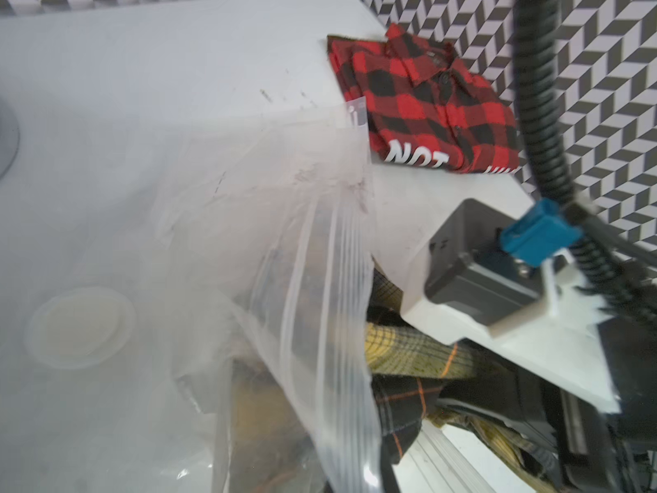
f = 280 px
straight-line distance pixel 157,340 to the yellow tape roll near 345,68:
no yellow tape roll visible
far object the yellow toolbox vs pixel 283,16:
not in frame
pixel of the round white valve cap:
80,328
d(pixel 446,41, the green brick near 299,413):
not in the image
